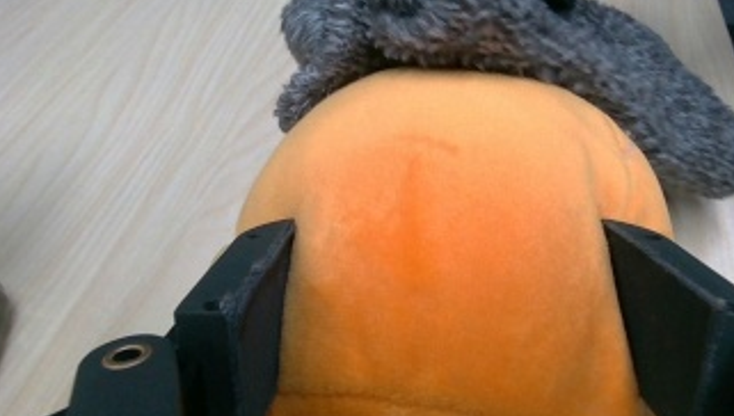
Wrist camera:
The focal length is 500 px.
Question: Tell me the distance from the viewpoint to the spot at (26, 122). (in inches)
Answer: 12.7 in

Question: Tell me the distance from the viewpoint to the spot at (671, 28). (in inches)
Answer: 10.7 in

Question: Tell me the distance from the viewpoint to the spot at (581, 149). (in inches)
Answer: 3.9 in

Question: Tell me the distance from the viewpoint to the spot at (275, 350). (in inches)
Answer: 3.3 in

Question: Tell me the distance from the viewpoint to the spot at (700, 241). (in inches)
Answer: 7.3 in

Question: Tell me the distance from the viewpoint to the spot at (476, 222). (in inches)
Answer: 3.4 in

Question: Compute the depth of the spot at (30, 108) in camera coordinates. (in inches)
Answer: 13.1 in

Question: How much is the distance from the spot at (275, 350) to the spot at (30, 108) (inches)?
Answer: 13.0 in

